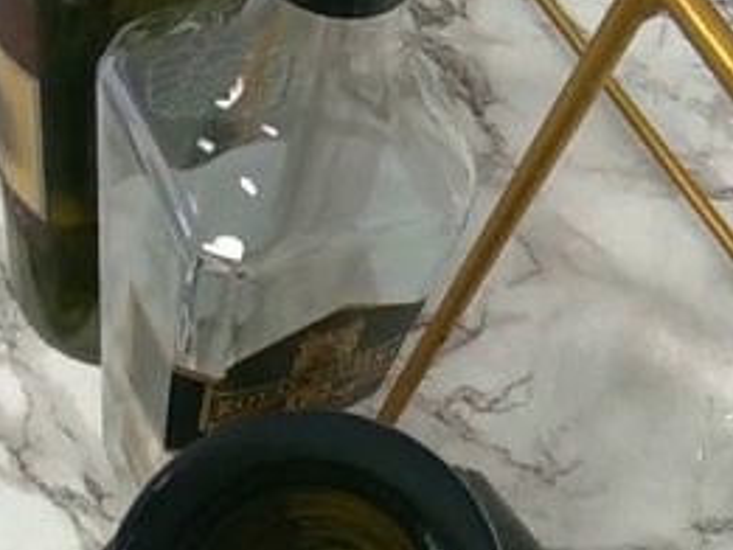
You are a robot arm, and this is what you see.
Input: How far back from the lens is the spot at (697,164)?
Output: Around 0.348 meters
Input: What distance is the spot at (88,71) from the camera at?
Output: Around 0.270 meters
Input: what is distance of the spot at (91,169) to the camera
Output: Around 0.296 meters
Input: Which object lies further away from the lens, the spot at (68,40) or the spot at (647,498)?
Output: The spot at (647,498)
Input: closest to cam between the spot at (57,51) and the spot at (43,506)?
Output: The spot at (57,51)
